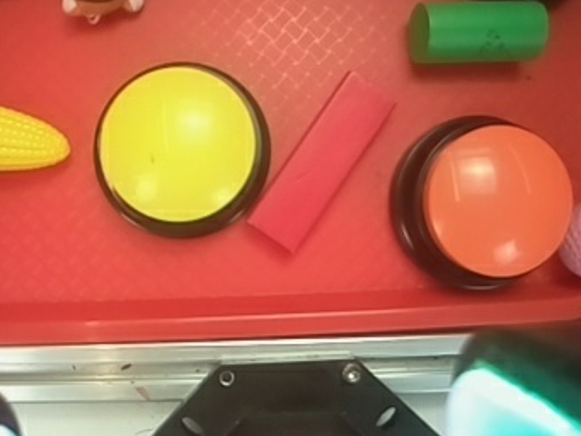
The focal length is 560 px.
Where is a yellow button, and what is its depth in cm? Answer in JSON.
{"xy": [181, 143], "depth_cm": 25.3}
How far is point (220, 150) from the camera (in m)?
0.256
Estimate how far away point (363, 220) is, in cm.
29.1
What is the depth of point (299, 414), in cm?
26.7
